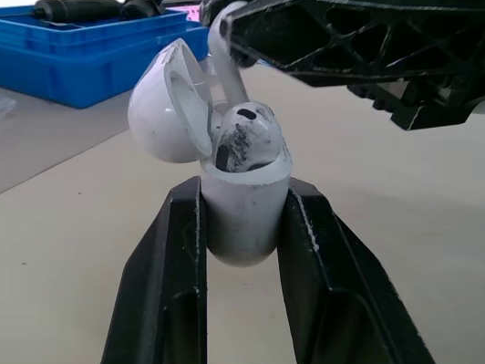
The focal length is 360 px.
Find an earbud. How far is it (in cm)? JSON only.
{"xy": [249, 144], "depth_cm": 7.2}
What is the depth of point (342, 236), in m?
0.07
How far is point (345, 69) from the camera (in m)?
0.09
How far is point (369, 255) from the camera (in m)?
0.07
